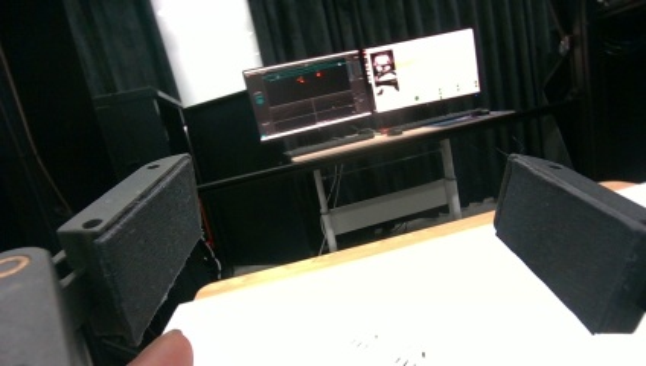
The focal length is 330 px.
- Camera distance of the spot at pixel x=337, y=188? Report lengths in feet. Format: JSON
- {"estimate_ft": 7.5}
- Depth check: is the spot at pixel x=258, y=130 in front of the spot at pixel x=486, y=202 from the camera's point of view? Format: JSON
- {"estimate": true}
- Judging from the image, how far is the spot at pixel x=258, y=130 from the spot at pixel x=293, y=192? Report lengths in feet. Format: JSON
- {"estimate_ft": 1.5}
